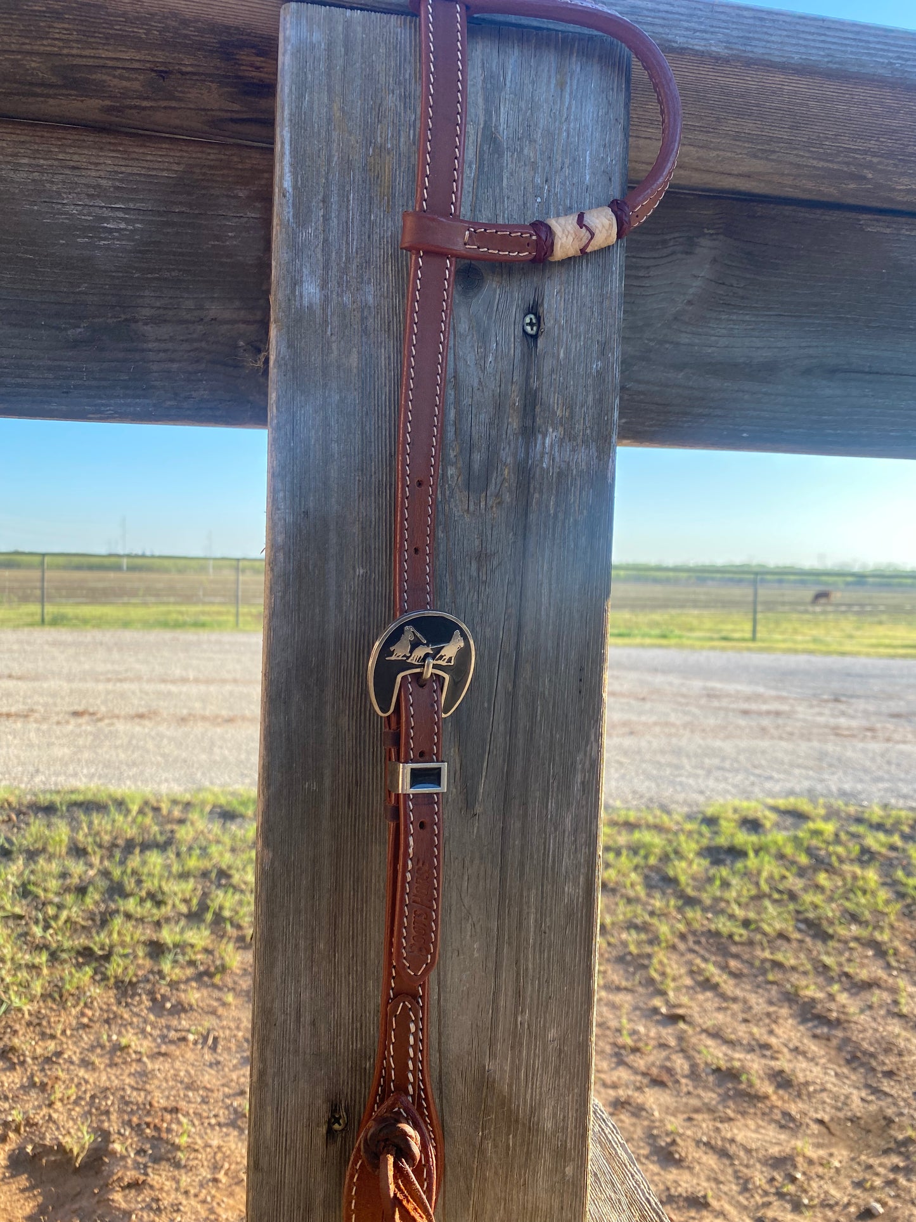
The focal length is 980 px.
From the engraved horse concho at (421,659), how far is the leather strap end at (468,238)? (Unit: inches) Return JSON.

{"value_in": 6.8}

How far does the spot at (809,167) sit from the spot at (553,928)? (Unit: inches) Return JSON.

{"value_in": 15.7}

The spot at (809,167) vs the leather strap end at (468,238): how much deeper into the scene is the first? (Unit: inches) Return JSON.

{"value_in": 4.0}

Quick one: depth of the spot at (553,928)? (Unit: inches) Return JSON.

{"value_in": 17.2}

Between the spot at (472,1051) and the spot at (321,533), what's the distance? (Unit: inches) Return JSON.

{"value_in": 9.2}

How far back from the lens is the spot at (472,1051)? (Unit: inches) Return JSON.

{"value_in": 16.9}

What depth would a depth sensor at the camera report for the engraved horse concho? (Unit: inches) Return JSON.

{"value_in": 15.5}

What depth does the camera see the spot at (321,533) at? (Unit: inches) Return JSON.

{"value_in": 16.3}

